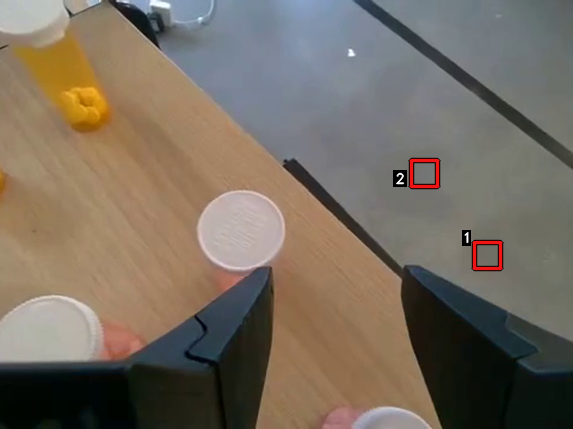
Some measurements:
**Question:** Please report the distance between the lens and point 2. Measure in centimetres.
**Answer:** 138 cm.

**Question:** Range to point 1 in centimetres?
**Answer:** 126 cm.

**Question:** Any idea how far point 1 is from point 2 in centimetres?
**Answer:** 36 cm.

